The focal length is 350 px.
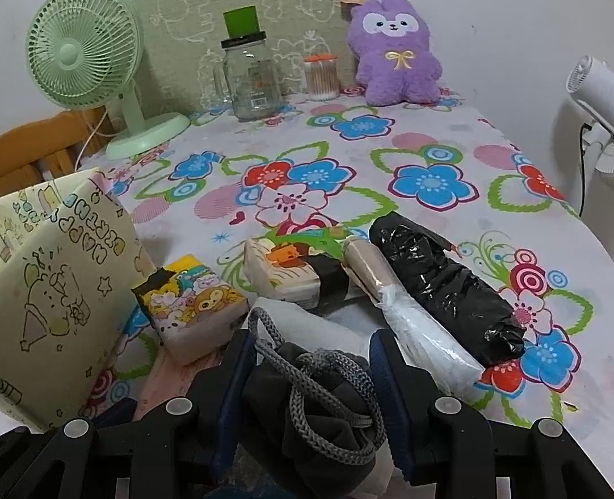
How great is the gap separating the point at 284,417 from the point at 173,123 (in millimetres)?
599

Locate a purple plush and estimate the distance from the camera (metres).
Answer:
(395, 53), 0.459 metres

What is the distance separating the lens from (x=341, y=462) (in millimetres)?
83

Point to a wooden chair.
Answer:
(15, 163)

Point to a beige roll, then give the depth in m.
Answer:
[369,268], 0.162 m

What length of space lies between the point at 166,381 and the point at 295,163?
10.49 inches

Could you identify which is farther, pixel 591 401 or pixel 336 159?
pixel 336 159

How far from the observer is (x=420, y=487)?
0.385ft

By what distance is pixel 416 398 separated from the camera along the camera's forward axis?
7.7cm

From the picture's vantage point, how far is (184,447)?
0.064 m

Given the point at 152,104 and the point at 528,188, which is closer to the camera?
the point at 528,188

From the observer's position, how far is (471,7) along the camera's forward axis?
0.489 metres

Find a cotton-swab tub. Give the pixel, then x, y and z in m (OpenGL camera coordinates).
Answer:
(321,78), at (0.024, 0.288, -0.540)

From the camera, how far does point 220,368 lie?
0.299ft

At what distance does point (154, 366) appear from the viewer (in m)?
0.188

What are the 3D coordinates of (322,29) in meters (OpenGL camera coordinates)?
(0.026, 0.406, -0.555)

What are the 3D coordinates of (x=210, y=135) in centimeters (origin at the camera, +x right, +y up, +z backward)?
(-15.1, 17.7, -51.3)

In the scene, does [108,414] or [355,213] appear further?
[355,213]

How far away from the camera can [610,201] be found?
0.711 metres

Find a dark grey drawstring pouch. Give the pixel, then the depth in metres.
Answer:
[315,430], 0.089 metres

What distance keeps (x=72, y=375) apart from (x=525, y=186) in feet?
1.248

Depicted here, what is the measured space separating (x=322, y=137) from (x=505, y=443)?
1.324ft

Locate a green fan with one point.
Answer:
(85, 50)
